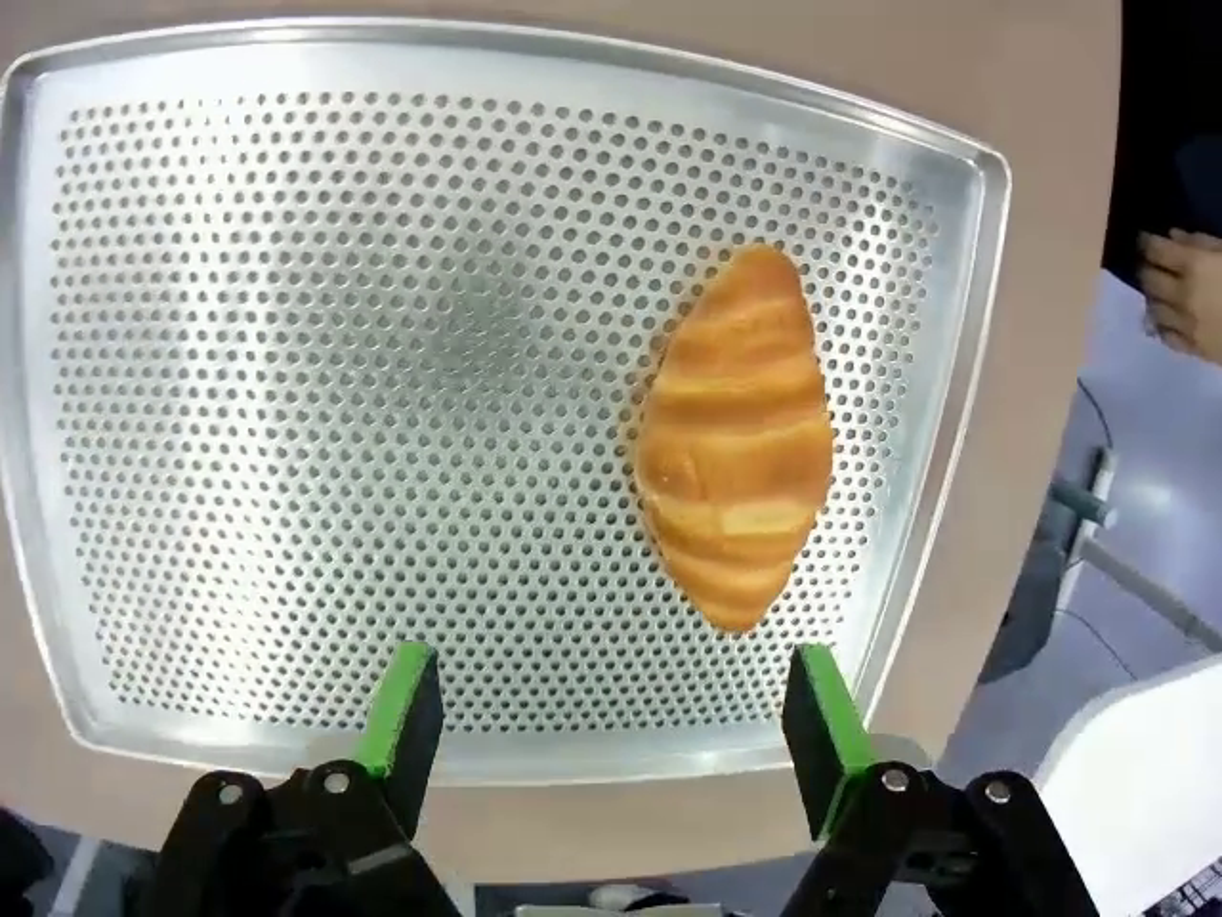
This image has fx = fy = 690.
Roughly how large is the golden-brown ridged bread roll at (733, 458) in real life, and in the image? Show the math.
True size ≈ 13.6 cm
Edges: (706, 616), (771, 249)
Apparent size = √((771 − 706)² + (616 − 249)²) = 373 px
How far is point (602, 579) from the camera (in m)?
0.283
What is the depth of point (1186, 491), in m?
1.614
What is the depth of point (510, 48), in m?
0.201
